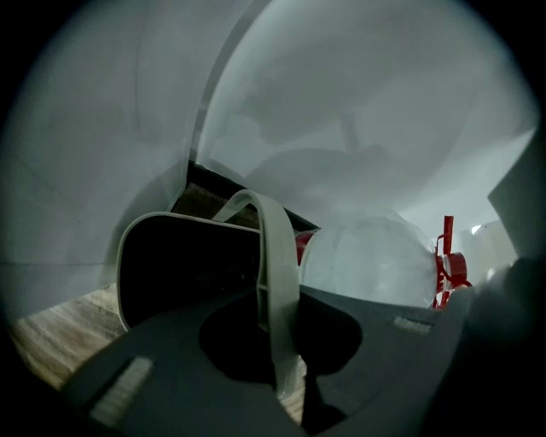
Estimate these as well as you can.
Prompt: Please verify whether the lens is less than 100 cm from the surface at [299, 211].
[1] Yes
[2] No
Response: 1

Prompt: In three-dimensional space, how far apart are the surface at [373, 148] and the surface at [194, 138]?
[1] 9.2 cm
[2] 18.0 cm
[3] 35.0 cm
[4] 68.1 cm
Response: 3

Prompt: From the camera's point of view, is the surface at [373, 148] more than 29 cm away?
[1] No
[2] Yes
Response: 1

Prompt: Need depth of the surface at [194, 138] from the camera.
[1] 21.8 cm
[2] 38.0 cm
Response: 1

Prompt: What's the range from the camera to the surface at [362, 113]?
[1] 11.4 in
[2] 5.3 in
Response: 2

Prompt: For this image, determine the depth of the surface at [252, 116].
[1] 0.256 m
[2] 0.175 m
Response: 2

